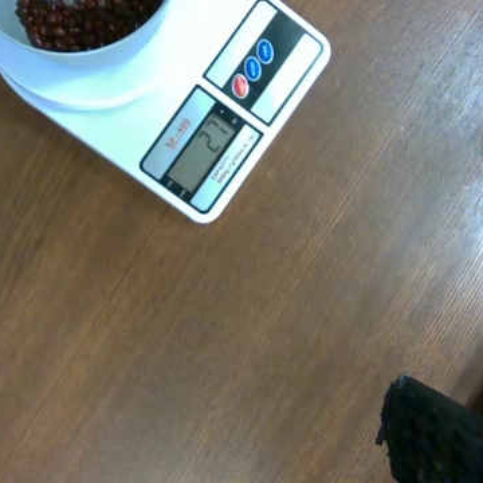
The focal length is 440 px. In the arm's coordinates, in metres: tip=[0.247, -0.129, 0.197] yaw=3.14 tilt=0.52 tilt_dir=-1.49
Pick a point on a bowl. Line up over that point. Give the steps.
Bowl: at (108, 58)
Where the gripper would land: (199, 308)
Gap right in the image ≈ -0.052 m
Gap up in the image ≈ 0.149 m
Image right, in the arm's axes = (cos(yaw), sin(yaw)) = (cos(3.14), sin(3.14)) = (-1.000, 0.002)
Image up, in the arm's axes = (-sin(yaw), cos(yaw)) = (-0.002, -1.000)
Move = gap right × image right + gap up × image up = -0.052 × (-1.000, 0.002) + 0.149 × (-0.002, -1.000) = (0.052, -0.149) m
New position = tip + move = (0.247, -0.129) + (0.052, -0.149) = (0.299, -0.278) m
Length of the move = √(0.052² + (-0.149)²) = 0.158 m
Lined up to begin with (within 0.02 m)? 0.158 ≥ 0.02, so no
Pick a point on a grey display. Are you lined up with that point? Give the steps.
Grey display: at (205, 148)
Where the gripper would land: (199, 308)
Gap right in the image ≈ 0.004 m
Gap up in the image ≈ 0.107 m
Image right, in the arm's axes = (cos(yaw), sin(yaw)) = (cos(3.14), sin(3.14)) = (-1.000, 0.002)
Image up, in the arm's axes = (-sin(yaw), cos(yaw)) = (-0.002, -1.000)
Move = gap right × image right + gap up × image up = 0.004 × (-1.000, 0.002) + 0.107 × (-0.002, -1.000) = (-0.004, -0.107) m
New position = tip + move = (0.247, -0.129) + (-0.004, -0.107) = (0.243, -0.236) m
Length of the move = √((-0.004)² + (-0.107)²) = 0.107 m
Lined up (within 0.02 m)? 0.107 ≥ 0.02, so no
